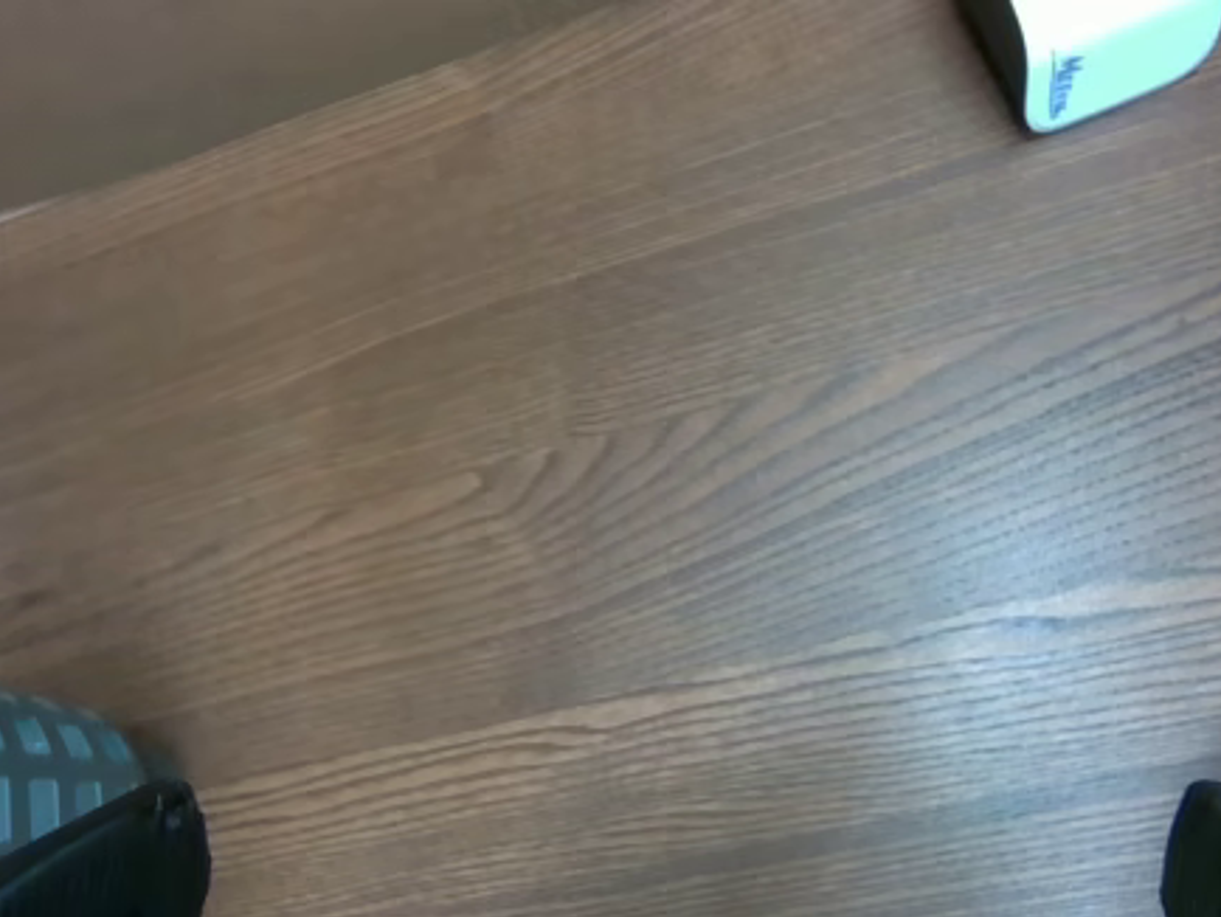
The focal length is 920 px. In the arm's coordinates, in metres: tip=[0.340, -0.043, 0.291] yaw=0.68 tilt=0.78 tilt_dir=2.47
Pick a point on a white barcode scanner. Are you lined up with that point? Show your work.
White barcode scanner: at (1081, 54)
Going straight down, the gripper lands at: (822, 803)
Error right in the image: about 0.125 m
Error up in the image: about 0.308 m
Image right, in the arm's axes = (cos(yaw), sin(yaw)) = (cos(0.68), sin(0.68)) = (0.778, 0.629)
Image up, in the arm's axes = (-sin(yaw), cos(yaw)) = (-0.629, 0.778)
Move = error right * image right + error up * image up = 0.125 * (0.778, 0.629) + 0.308 * (-0.629, 0.778) = (-0.096, 0.318) m
New position = tip + move = (0.340, -0.043) + (-0.096, 0.318) = (0.244, 0.275) m
Distance to move = sqrt((-0.096)^2 + 0.318^2) = 0.332 m
Lined up (within 0.02 m)? 0.332 >= 0.02, so no
